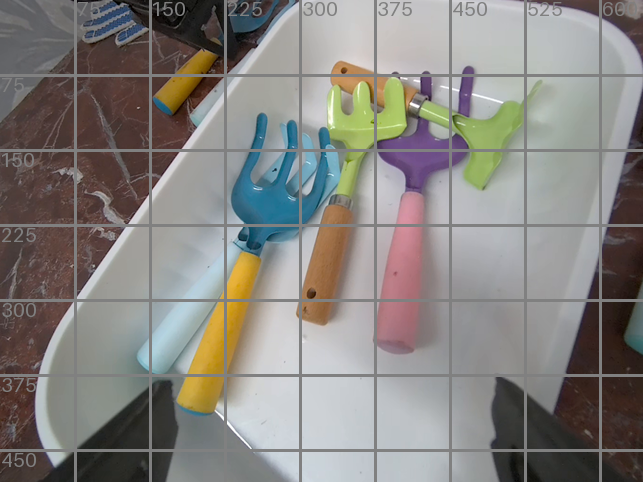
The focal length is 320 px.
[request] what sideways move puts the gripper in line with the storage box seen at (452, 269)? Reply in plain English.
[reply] About 3.3 inches right, I think.
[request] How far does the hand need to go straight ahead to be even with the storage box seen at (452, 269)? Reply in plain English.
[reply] 4.7 inches from the fingertips.
